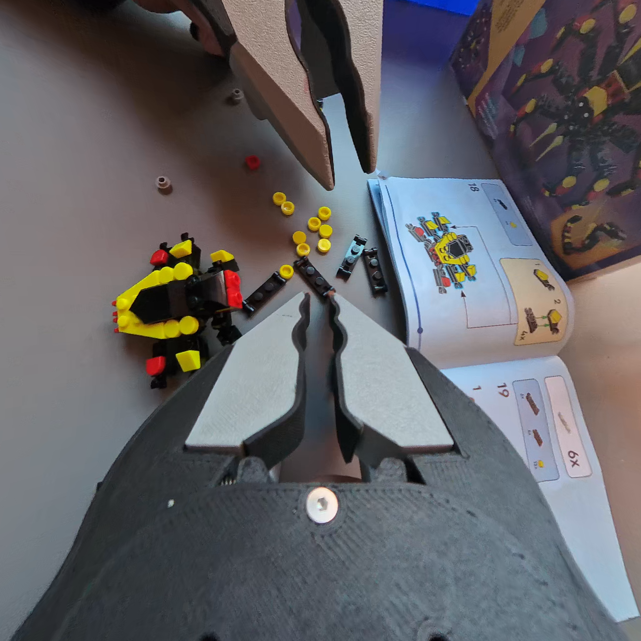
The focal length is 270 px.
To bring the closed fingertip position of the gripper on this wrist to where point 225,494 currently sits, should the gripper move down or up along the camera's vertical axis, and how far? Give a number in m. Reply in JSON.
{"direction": "down", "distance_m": 0.047}

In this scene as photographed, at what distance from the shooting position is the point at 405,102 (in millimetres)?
202

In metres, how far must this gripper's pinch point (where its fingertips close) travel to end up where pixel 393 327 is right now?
0.05

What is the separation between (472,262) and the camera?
6.21 inches

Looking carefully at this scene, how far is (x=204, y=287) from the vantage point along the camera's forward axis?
11.1 cm

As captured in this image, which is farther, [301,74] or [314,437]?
[314,437]

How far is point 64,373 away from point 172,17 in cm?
24.6

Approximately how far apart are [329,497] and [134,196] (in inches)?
7.21

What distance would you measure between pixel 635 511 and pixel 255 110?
31.0cm

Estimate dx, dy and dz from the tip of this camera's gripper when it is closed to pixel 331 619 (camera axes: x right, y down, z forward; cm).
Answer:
(0.2, 5.6, -11.5)

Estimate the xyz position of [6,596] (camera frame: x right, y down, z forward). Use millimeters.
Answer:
(-126, 110, 107)

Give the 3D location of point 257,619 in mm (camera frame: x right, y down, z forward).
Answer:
(-9, 42, 38)

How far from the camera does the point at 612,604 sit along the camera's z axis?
137mm

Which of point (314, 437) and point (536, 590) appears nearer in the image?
point (536, 590)

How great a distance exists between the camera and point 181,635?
0.119 feet

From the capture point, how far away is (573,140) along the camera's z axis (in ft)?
0.49

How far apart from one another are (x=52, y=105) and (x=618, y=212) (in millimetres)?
322

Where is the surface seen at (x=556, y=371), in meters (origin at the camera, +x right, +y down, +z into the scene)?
(0.142, 0.031, 0.162)

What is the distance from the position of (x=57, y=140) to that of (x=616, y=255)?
318 mm

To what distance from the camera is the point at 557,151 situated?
158 mm

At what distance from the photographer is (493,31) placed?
178mm

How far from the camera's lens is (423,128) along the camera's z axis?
0.20 metres

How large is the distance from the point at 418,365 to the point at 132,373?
0.13 meters

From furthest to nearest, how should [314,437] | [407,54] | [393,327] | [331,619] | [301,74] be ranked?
[407,54]
[393,327]
[314,437]
[301,74]
[331,619]

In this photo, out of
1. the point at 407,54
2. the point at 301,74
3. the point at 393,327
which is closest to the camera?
the point at 301,74

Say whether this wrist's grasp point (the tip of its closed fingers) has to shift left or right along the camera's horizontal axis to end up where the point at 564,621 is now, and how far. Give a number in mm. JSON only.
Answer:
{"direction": "right", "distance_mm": 35}

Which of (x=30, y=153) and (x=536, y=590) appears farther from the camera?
(x=30, y=153)
